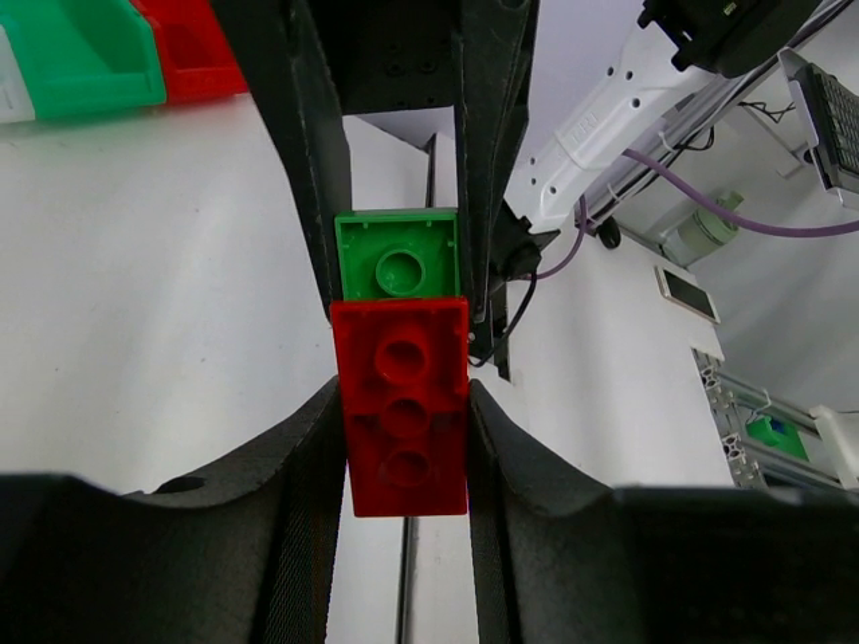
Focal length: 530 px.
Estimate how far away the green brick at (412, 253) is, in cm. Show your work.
Real size: about 3.0 cm
Opposite edges: (339, 256), (456, 252)
Size in pixels = sqrt((456 - 339)^2 + (256 - 252)^2) = 117 px
Depth = focal length * real size / size in pixels = 530 * 3.0 / 117 = 13.6 cm
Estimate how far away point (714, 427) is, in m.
0.788
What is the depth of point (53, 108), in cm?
44.7
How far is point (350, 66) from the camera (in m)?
0.159
